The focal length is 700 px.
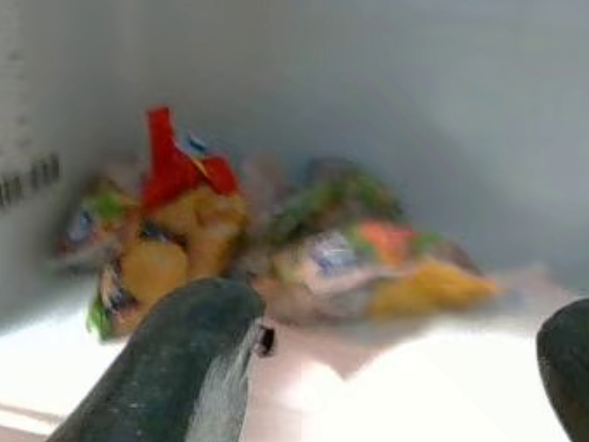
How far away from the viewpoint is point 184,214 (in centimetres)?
35.7

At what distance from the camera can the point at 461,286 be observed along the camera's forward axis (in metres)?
0.357

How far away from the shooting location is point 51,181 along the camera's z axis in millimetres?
394

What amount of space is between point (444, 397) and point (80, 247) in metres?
0.207

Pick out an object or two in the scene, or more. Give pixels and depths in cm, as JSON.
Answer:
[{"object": "white fridge floor", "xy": [461, 435], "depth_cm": 28.2}]

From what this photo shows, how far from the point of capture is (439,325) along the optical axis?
34.3 cm

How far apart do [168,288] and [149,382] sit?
10.96 inches

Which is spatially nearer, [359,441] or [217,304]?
[217,304]

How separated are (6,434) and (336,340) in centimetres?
15.0

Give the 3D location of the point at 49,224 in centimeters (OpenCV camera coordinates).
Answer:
(-13.2, 0.2, 39.6)

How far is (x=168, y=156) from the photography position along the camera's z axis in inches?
14.78

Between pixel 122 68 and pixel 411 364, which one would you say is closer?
pixel 411 364

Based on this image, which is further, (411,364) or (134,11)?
(134,11)

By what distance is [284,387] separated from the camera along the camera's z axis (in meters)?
0.308

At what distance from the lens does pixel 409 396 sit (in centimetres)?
30.2

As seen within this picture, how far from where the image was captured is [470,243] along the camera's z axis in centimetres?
41.8

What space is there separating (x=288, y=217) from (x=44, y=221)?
0.133 meters

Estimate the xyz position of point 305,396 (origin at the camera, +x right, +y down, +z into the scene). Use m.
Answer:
(0.005, 0.076, 0.304)
